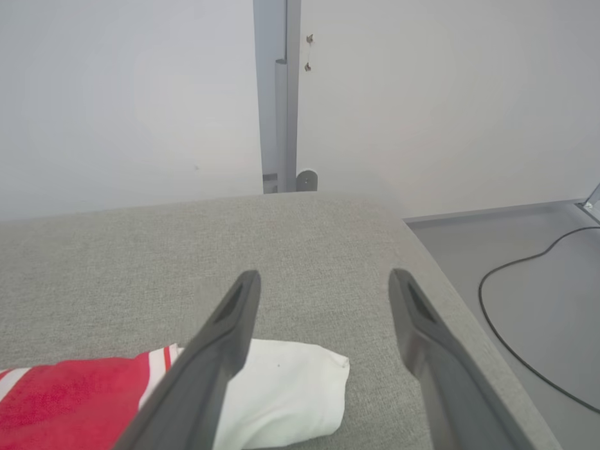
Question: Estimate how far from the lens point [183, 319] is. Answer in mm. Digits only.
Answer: 248

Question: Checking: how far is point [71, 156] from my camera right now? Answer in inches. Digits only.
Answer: 18.0

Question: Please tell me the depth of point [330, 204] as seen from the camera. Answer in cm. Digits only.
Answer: 37.3

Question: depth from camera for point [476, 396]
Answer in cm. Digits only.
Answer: 6.1

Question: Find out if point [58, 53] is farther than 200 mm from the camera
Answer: Yes.

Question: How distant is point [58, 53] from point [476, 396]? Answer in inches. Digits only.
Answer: 19.9

